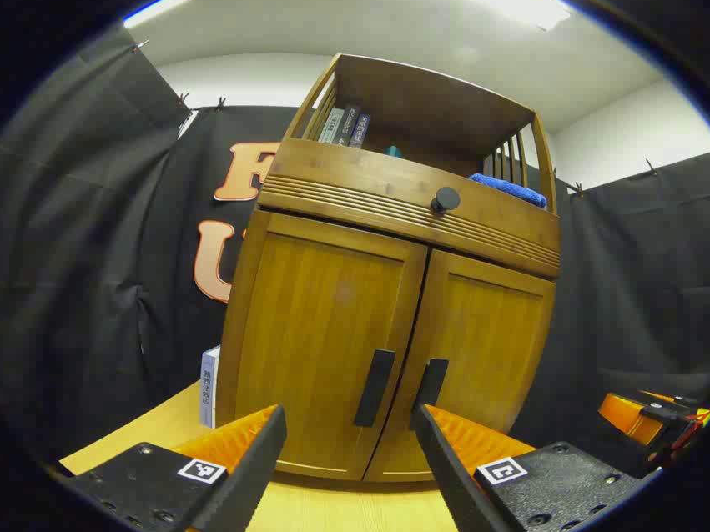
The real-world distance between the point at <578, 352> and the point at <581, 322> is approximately one hundred seventy-four millimetres.
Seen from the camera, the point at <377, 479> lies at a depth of three hundred fifty-four millimetres.
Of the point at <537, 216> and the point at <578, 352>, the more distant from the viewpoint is the point at <578, 352>.
